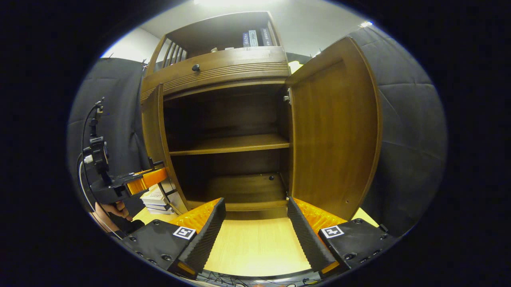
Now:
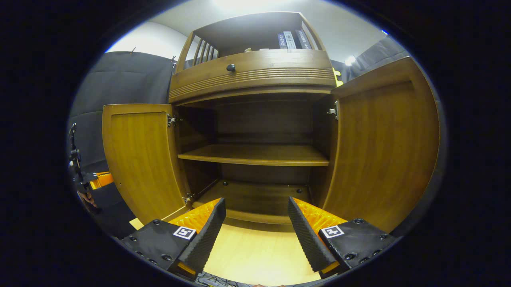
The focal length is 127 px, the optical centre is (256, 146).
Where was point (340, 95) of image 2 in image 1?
[291, 82]
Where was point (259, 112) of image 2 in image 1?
[225, 107]
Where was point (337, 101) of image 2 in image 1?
[290, 88]
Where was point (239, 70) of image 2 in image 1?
[204, 69]
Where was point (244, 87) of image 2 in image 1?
[207, 84]
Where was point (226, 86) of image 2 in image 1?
[191, 84]
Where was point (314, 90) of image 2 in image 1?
[269, 82]
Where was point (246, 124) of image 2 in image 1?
[213, 119]
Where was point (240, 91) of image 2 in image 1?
[204, 88]
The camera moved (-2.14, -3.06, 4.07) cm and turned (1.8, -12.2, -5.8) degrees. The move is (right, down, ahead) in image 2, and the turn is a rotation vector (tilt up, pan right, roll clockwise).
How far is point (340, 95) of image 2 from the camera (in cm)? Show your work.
Match in image 1: (291, 82)
Lens distortion: too large to triangulate
Depth ≈ 22.4 cm
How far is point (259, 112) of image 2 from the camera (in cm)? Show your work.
Match in image 1: (225, 107)
Lens distortion: too large to triangulate
Depth ≈ 66.4 cm
